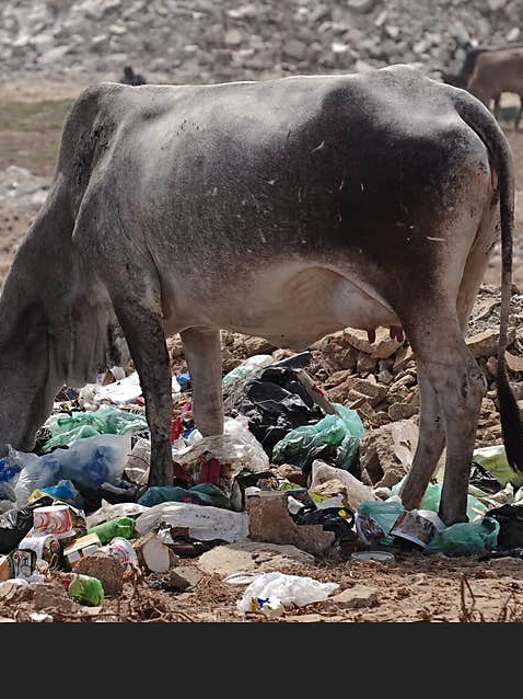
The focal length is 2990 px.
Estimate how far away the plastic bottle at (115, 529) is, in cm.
1310.9
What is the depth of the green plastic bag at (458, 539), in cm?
1286.7
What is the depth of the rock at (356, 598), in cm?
1103.1
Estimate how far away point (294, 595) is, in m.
11.242
